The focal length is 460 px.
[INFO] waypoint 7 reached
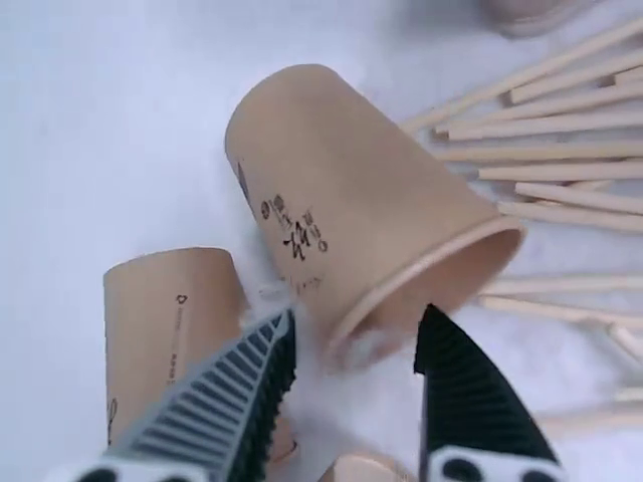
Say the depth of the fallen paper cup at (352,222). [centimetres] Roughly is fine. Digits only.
12
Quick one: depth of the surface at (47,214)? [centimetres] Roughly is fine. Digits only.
25
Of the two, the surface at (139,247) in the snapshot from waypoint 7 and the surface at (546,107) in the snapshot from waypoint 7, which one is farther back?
surface at (139,247) in the snapshot from waypoint 7
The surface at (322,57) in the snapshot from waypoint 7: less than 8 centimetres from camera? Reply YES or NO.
NO
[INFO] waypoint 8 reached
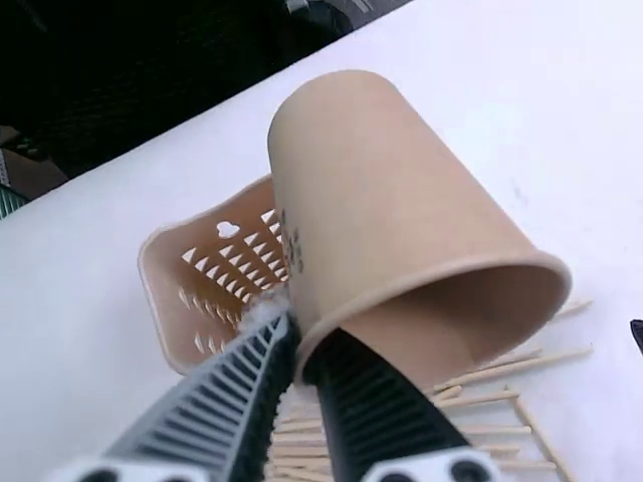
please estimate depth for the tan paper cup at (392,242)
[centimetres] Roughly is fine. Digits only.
11
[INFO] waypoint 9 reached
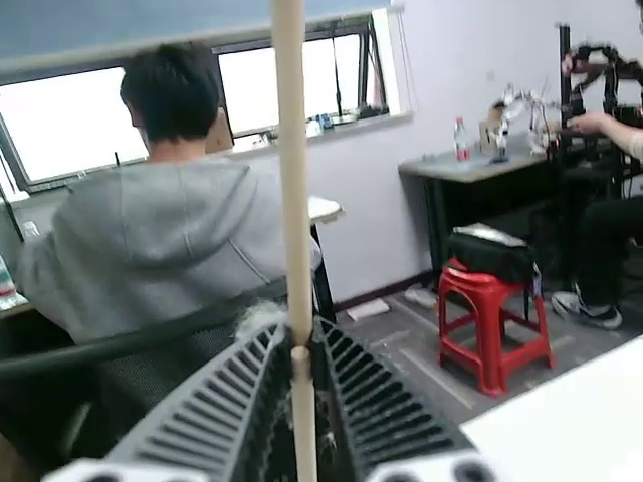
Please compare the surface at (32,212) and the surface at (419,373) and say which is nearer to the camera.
surface at (419,373)
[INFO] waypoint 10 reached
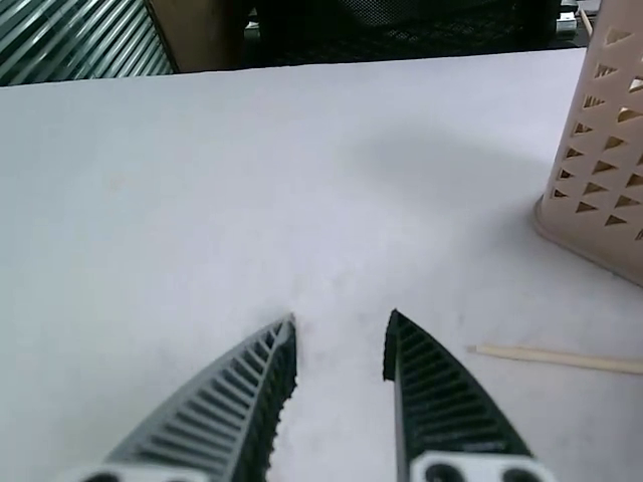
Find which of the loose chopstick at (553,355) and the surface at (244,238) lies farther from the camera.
surface at (244,238)
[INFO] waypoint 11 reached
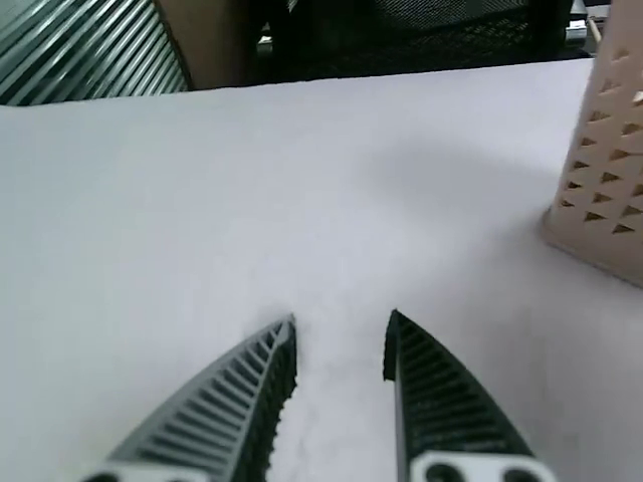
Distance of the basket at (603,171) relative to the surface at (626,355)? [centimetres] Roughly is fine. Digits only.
9
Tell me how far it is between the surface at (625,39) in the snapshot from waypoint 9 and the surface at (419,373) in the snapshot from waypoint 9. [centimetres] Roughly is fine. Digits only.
210
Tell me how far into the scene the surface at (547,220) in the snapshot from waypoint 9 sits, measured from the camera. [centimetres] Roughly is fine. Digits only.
190
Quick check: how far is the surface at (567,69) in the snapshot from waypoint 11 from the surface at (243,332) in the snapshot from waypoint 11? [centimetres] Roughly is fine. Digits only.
32
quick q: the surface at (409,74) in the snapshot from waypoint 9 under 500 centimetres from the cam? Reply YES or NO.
YES
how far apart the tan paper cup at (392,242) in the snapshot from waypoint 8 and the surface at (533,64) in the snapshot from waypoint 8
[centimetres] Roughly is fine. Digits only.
33
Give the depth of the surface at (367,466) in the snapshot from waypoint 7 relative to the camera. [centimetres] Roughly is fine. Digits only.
17
